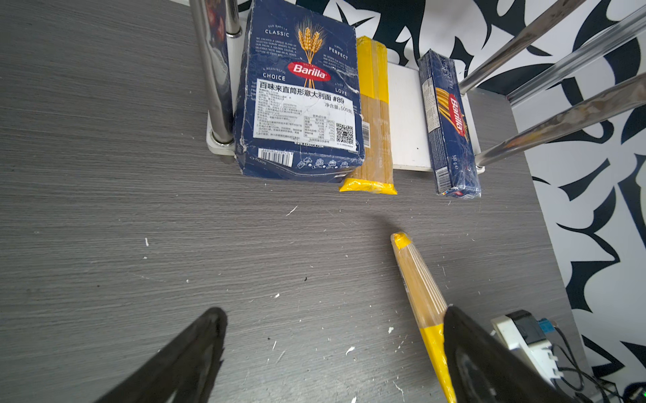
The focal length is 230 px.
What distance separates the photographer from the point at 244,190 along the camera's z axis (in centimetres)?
34.3

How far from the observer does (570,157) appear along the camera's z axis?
61.0 cm

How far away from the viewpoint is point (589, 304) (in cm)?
56.0

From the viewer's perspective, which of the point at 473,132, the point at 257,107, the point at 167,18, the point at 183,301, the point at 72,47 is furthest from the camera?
the point at 473,132

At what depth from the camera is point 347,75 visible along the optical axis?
295 millimetres

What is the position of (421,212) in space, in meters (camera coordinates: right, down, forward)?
(0.187, 0.034, 0.458)

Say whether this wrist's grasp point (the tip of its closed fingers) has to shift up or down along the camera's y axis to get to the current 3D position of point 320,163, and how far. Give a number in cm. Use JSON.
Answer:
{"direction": "up", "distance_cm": 8.3}

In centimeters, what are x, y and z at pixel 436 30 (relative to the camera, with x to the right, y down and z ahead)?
(24.8, -35.6, 52.4)

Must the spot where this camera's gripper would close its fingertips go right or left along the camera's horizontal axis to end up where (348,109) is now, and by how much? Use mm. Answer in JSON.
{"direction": "right", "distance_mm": 23}

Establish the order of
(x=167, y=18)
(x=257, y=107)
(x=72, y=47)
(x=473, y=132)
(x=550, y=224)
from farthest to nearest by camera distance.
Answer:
(x=550, y=224)
(x=473, y=132)
(x=167, y=18)
(x=72, y=47)
(x=257, y=107)

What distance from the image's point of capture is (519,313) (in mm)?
301

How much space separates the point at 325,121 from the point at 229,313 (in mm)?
260

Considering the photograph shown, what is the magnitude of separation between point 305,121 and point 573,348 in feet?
2.494

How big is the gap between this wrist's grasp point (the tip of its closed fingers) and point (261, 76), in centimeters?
24.2

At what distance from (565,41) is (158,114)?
92.0cm

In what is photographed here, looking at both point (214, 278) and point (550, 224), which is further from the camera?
point (550, 224)

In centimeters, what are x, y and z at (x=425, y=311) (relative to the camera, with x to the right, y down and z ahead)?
(13.8, 15.8, 32.4)

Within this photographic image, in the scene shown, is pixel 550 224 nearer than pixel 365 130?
No

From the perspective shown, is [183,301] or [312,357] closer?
[183,301]

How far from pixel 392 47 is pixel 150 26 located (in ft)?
1.595

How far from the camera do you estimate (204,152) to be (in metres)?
0.336

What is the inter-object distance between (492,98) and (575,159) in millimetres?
261

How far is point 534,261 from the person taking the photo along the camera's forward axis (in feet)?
1.792

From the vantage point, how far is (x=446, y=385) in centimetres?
29.8

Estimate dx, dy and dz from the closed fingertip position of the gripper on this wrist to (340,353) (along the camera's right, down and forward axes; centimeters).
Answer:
(1.6, 16.8, 23.5)

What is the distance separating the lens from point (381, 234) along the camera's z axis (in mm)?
409

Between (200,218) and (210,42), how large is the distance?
225mm
